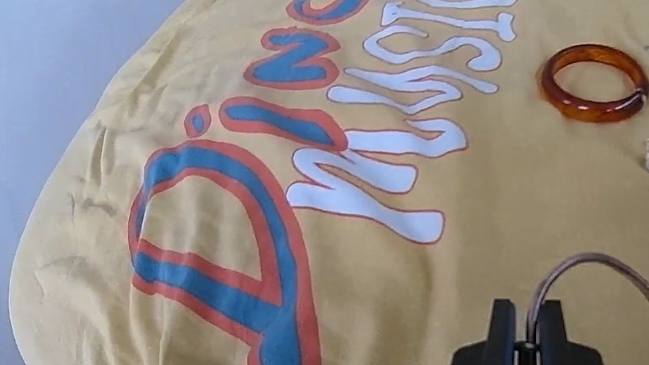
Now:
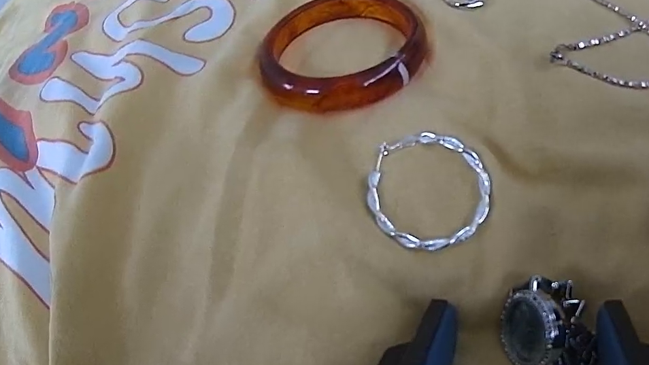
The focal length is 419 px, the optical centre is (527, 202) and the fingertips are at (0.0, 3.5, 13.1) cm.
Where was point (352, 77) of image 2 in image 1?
[616, 102]
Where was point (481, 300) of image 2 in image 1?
out of view
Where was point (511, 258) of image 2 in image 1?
out of view
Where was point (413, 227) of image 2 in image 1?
out of view
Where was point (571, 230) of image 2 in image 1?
out of view
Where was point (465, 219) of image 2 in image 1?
out of view
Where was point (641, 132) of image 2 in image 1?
out of view
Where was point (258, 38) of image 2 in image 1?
[533, 72]
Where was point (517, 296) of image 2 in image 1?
out of view
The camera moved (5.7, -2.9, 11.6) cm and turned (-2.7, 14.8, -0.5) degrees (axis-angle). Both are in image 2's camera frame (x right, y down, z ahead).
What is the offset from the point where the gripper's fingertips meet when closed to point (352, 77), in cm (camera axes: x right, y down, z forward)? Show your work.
Same point in image 1: (616, 102)
Lens distortion: too large to triangulate
Estimated depth ~ 14.0 cm
Right of the camera ~ -6.5 cm
Down from the camera ~ -4.6 cm
Offset = (right, down, depth) - fingertips = (-6.5, -4.6, 14.0) - (0.0, 3.5, 13.1) = (-6.5, -8.1, 0.9) cm
If I closed now, would that point be between the fingertips? no
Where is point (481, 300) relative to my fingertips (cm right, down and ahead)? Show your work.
Same point in image 1: out of view, so can't triangulate
Estimated depth ~ 11.3 cm
Right of the camera = (x - centre x) * depth / focal length = (481 - 527) * 11.3 / 419 = -1.2 cm
Down from the camera = (y - centre y) * depth / focal length = (300 - 202) * 11.3 / 419 = 2.6 cm
Offset = (right, down, depth) - fingertips = (-1.2, 2.6, 11.3) - (0.0, 3.5, 13.1) = (-1.2, -0.9, -1.8) cm
If I closed now, would that point be between the fingertips? maybe
